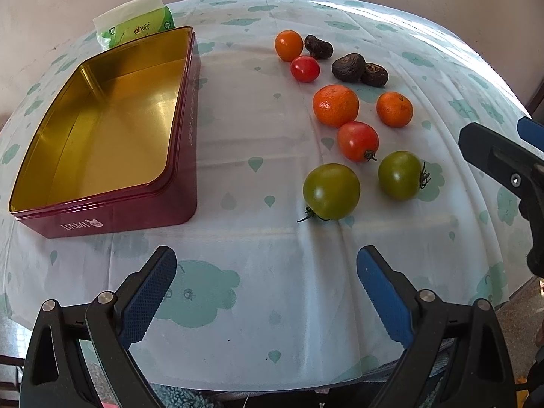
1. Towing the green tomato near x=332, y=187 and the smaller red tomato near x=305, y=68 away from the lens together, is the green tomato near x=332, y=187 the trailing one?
yes
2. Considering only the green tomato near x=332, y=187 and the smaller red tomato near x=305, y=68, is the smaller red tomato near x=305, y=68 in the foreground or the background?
the background
